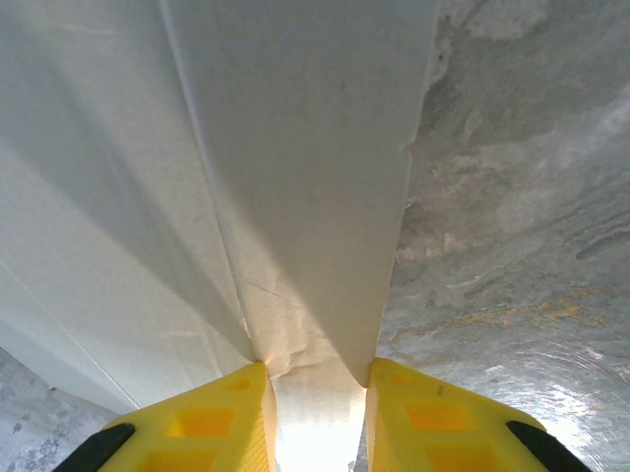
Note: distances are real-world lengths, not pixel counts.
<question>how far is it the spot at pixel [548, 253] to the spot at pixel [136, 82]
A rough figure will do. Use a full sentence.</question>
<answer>Measured in 3D, the distance from the spot at pixel [548, 253] to the spot at pixel [136, 82] is 4 inches.</answer>
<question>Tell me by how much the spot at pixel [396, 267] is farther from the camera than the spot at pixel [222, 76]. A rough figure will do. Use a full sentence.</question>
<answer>The extra depth of the spot at pixel [396, 267] over the spot at pixel [222, 76] is 1 inch.</answer>
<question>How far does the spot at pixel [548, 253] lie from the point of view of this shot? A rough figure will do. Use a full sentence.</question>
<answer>In camera coordinates, the spot at pixel [548, 253] has a depth of 3 inches.</answer>
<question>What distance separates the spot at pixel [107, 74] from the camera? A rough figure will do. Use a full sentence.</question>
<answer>The spot at pixel [107, 74] appears at a camera distance of 3 inches.</answer>
